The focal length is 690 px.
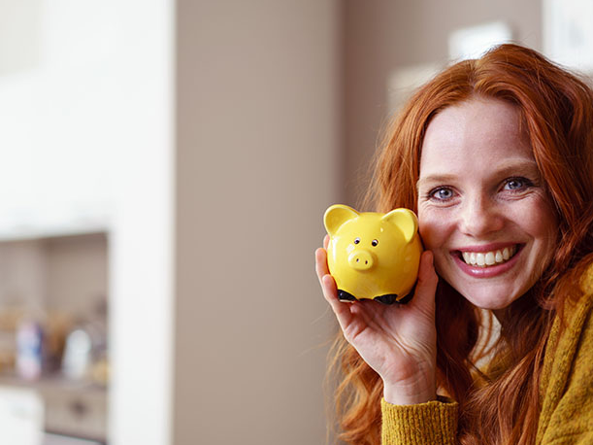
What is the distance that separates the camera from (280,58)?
2937 mm

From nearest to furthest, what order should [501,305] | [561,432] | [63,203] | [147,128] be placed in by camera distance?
1. [561,432]
2. [501,305]
3. [147,128]
4. [63,203]

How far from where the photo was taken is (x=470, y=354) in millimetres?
1174

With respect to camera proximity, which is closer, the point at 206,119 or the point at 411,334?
the point at 411,334

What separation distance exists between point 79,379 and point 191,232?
102 centimetres

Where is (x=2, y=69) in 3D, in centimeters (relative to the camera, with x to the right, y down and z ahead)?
(-167, -87, 395)

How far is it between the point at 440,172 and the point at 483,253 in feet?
0.41

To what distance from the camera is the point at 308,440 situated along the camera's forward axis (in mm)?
2945

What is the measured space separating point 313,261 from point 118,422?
3.21 feet

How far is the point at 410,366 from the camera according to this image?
3.25 ft

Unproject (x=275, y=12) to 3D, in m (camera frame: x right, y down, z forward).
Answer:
(-0.09, -0.88, 2.92)

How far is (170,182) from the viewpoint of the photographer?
247cm

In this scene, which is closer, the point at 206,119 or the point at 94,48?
the point at 206,119

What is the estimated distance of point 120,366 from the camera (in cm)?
260

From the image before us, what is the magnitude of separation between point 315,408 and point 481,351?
193 centimetres

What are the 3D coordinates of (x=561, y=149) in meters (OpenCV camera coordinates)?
(0.36, -0.10, 0.94)

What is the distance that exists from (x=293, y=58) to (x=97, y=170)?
39.3 inches

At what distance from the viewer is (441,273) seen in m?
1.03

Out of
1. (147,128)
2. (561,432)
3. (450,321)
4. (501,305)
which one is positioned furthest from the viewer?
(147,128)

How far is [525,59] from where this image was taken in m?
0.99

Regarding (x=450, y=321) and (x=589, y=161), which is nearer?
(x=589, y=161)

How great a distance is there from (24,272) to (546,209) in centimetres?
357

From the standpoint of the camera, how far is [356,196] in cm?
309
